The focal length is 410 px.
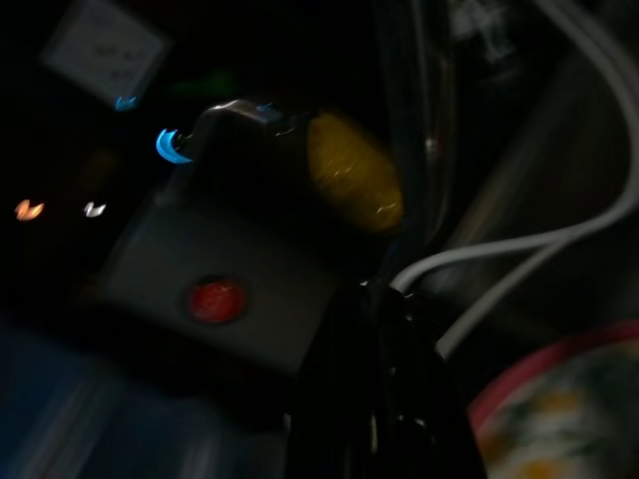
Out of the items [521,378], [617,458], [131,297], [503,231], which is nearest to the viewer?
[617,458]

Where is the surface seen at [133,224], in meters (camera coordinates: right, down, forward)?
(-0.130, -0.010, 0.278)

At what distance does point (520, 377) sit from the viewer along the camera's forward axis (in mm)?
215

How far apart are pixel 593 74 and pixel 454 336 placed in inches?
11.56

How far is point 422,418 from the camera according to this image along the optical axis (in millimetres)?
66

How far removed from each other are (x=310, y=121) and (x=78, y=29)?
8.27 inches

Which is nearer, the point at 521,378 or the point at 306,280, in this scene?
the point at 521,378

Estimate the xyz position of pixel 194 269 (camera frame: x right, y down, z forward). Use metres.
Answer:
(-0.092, 0.023, 0.291)

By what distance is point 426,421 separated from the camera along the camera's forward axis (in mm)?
66

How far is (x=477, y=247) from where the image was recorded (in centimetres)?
36.6

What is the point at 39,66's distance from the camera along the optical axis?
1.111 feet

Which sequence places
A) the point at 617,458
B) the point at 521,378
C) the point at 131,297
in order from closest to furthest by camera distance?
1. the point at 617,458
2. the point at 521,378
3. the point at 131,297

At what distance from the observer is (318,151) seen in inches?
14.75

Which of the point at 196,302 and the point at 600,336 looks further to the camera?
the point at 196,302

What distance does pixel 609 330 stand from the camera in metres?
0.20

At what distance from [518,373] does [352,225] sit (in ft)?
0.71

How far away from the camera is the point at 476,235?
0.38 m

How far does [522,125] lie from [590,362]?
0.27 meters

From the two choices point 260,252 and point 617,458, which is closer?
point 617,458

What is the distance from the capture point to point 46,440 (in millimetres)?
237

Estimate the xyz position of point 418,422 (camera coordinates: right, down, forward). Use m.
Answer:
(0.015, 0.030, 0.066)

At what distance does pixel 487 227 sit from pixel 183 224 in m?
0.27

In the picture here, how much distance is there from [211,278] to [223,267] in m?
0.01
